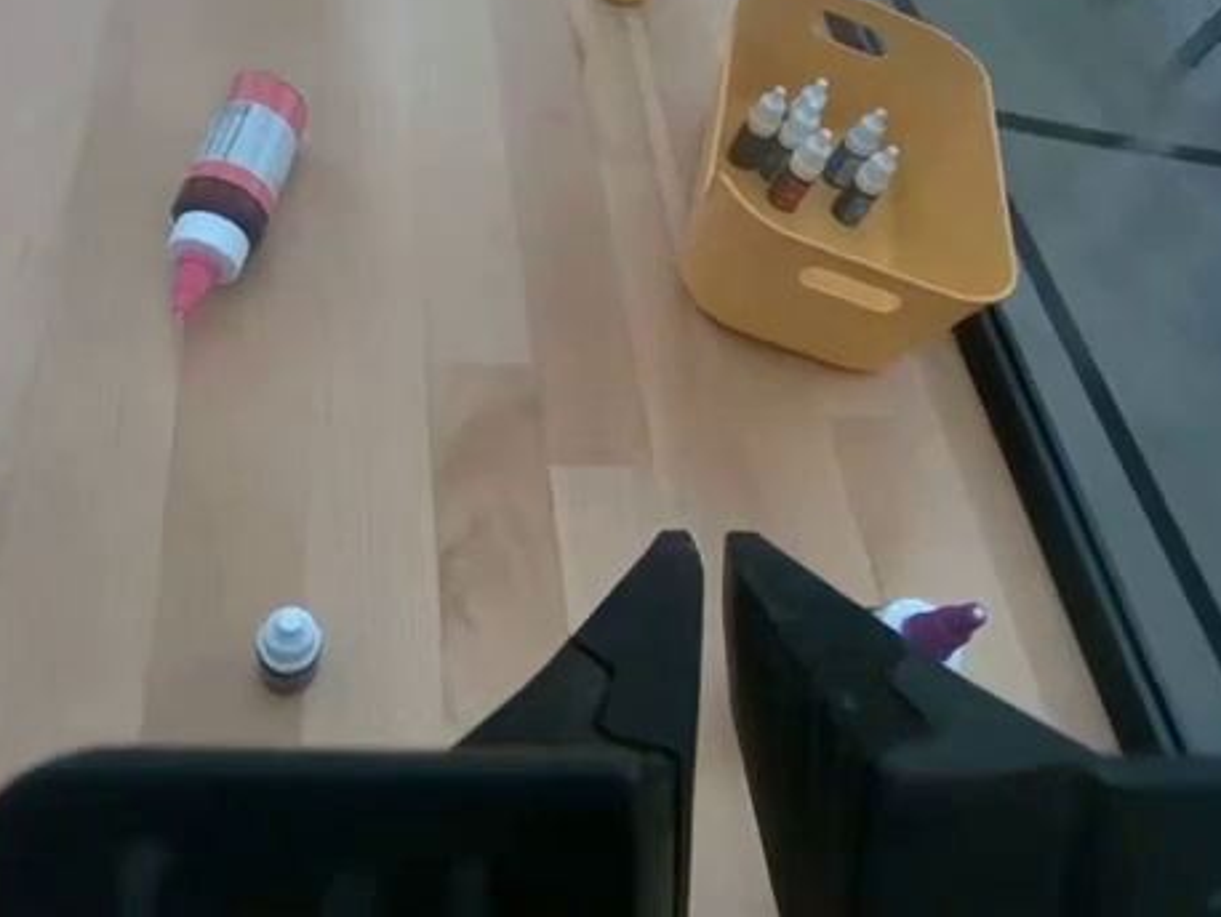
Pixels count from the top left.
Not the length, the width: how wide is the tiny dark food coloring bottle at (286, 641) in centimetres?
~1.9 centimeters.
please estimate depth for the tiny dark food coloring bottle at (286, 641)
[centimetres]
~26.0 centimeters.
